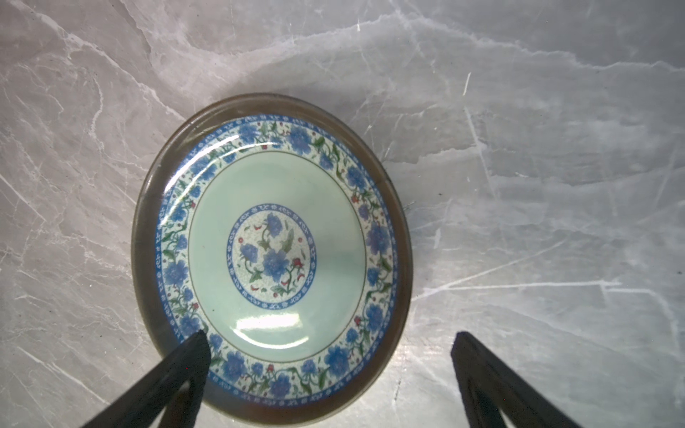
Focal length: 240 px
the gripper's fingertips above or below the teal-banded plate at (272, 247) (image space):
Below
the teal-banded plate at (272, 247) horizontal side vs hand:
Left
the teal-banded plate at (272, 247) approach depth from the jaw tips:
5cm
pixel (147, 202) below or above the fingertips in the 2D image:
Above
